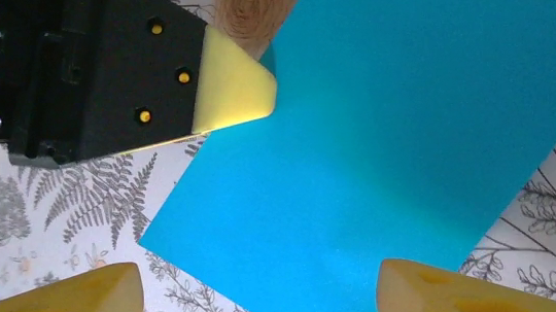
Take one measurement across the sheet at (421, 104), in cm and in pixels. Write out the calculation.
Real size ≈ 9.8 cm
Opposite edges: (288, 18), (530, 175)
Size in pixels = √((530 − 288)² + (175 − 18)²) = 288 px
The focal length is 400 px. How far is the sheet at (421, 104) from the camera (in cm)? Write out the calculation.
Depth = focal length × real size / size in pixels = 400 × 9.8 / 288 = 13.6 cm
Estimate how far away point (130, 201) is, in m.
0.22
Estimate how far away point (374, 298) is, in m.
0.14
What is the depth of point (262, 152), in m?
0.16
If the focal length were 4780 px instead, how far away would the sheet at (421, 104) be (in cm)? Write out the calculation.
Depth = focal length × real size / size in pixels = 4780 × 9.8 / 288 = 162.7 cm
